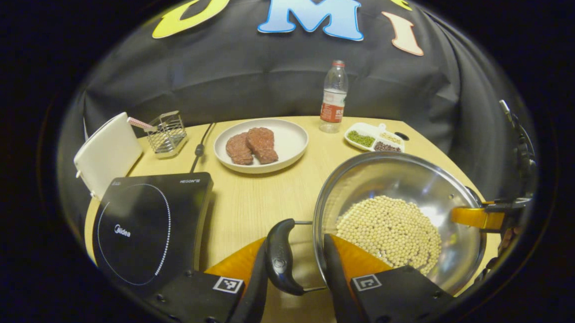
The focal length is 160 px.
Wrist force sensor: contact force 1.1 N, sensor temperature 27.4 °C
Given the surface at (x=343, y=129) and the surface at (x=403, y=237), return the one farther from the camera.
The surface at (x=343, y=129).
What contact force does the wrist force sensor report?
The wrist force sensor reports a contact force of 1.1 N.
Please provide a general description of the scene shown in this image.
The image shows a light wooden table set against a dark fabric backdrop with colourful letters above it. Various cooking-related items are arranged on the table, including a black cooktop, a plate of reddish-brown food, a bottle, and a metal pan containing pale round pieces. Robotic gripper parts with black and orange components are visible in the foreground and at the right.
What's the camera-distance offset of the surface at (x=332, y=82) beyond the black side handle located at (x=280, y=256) in inches? Spell it out.
Ten inches.
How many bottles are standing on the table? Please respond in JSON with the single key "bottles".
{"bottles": 1}
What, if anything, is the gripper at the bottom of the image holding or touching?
The gripper appears to be positioned at the black handle on the near side of the metal pan, although firm contact cannot be confirmed.
